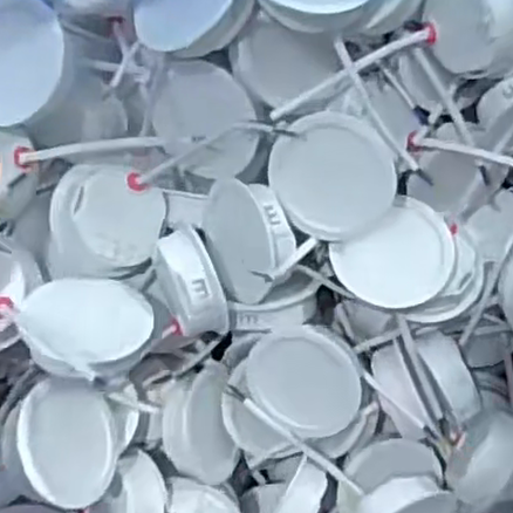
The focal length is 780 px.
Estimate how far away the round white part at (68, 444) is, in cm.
43.4
